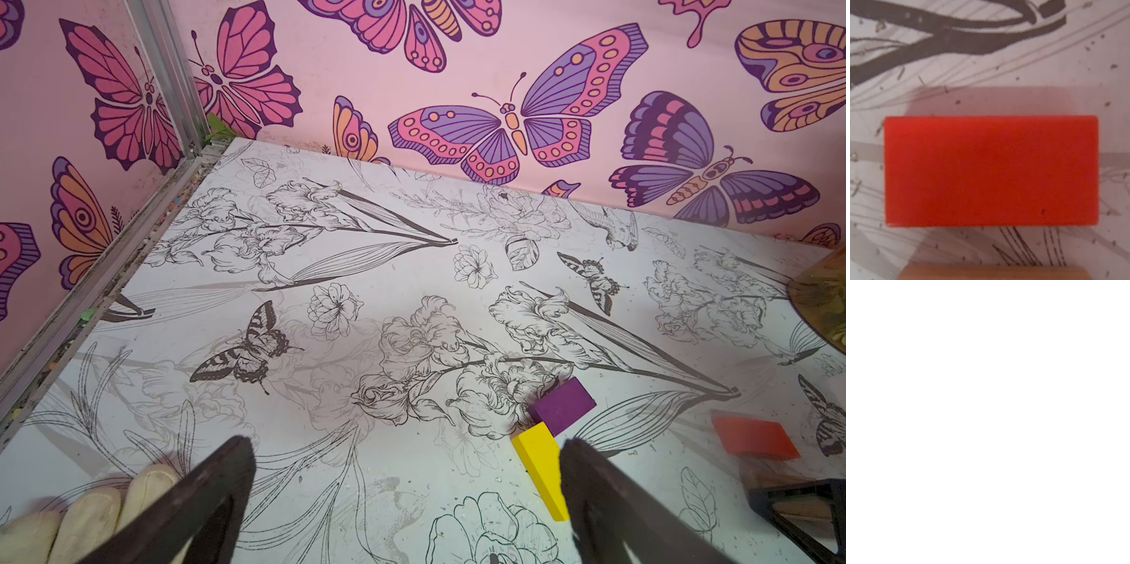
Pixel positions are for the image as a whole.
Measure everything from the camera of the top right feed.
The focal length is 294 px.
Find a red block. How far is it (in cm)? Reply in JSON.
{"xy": [991, 171], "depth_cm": 8.3}
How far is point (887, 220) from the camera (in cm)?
8.3
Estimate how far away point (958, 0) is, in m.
0.10
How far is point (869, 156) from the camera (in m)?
0.10
